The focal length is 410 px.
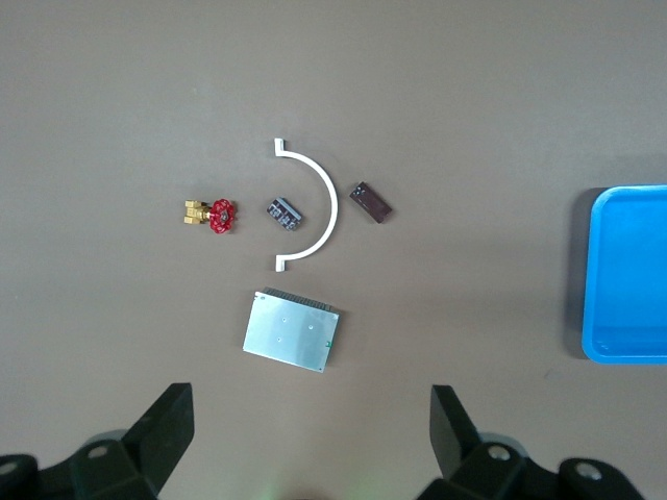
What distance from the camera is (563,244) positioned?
60.5 cm

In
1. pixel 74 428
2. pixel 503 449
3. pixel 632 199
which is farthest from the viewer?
pixel 74 428

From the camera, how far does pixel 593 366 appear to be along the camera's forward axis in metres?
0.63

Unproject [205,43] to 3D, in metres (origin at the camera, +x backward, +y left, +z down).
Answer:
(-0.593, 0.194, -0.313)

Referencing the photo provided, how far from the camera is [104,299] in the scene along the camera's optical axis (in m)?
0.67

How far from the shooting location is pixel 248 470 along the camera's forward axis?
0.70 m

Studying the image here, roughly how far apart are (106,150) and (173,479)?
22.70 inches

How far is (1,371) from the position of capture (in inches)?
27.61

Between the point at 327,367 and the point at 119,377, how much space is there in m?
0.36

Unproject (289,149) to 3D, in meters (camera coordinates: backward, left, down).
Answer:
(-0.610, 0.072, -0.159)

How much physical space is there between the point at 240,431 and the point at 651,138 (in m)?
0.79

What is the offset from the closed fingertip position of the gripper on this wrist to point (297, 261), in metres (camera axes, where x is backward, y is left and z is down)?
(-0.473, 0.052, -0.050)

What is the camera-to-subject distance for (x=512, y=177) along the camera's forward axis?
1.951 ft

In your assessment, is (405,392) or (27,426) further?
(27,426)

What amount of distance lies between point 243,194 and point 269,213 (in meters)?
0.06

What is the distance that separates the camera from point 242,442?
69.4 centimetres

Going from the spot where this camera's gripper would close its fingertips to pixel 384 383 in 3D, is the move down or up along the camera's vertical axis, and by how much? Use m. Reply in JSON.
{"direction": "down", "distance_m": 0.150}

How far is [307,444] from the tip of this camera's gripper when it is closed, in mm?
585

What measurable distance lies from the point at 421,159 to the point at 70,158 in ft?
1.80

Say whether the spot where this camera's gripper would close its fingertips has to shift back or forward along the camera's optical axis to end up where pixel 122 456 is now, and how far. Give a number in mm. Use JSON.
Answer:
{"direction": "back", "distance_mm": 61}

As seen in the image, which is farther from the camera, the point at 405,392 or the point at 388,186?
the point at 405,392

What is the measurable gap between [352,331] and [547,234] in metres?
0.33

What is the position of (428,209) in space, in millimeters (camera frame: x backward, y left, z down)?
(-611, -139, -67)

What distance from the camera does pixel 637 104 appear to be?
568mm

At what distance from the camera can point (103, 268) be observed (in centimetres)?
66.0

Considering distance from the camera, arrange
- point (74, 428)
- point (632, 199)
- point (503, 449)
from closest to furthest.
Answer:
point (503, 449)
point (632, 199)
point (74, 428)

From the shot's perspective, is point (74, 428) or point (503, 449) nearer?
point (503, 449)
